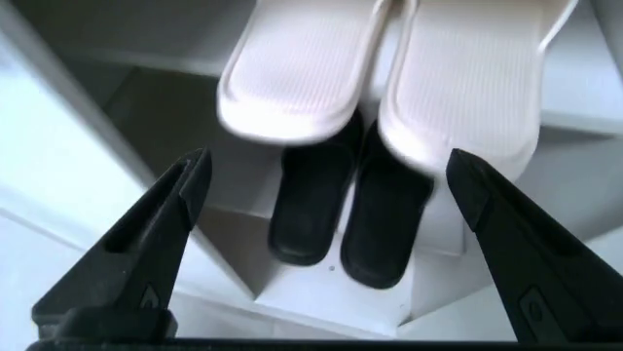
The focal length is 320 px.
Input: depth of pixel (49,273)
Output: 66.4cm
